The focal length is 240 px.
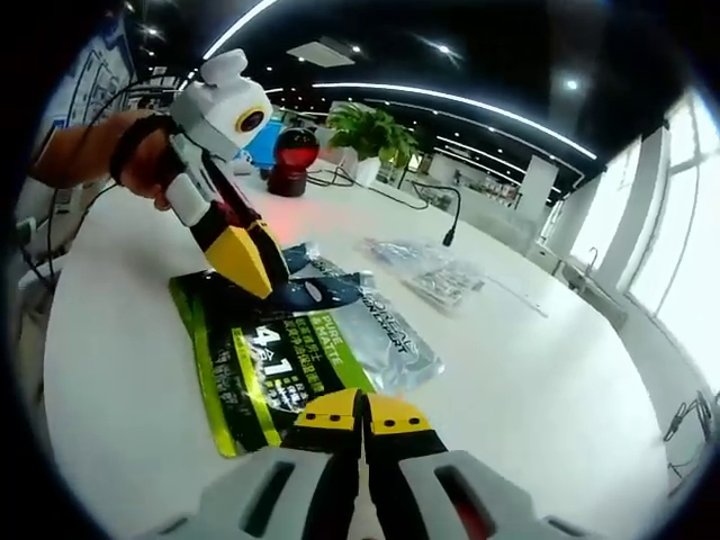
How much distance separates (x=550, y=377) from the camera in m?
0.198

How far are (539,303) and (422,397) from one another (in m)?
0.397

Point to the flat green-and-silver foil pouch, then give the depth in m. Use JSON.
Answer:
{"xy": [304, 357], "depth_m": 0.135}

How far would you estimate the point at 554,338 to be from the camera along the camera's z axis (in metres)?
0.286

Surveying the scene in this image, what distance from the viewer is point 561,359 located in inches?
9.38

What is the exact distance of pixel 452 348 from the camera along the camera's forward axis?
0.649 feet

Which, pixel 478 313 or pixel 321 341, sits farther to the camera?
pixel 478 313

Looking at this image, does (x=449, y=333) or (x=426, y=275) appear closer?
(x=449, y=333)

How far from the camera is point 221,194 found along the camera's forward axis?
0.159 m

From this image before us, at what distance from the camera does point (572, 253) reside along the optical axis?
287.9 cm

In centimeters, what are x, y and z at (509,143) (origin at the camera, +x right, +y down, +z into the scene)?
(289.8, -284.8, 386.3)

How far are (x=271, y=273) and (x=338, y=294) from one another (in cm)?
5.7

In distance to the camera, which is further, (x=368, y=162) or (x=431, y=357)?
(x=368, y=162)

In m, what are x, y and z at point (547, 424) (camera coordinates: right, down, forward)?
(0.154, 0.130, 0.136)

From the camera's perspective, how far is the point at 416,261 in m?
0.329

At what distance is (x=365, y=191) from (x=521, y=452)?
0.750m

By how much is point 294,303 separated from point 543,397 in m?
0.247

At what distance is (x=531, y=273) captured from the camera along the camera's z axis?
1.976 ft
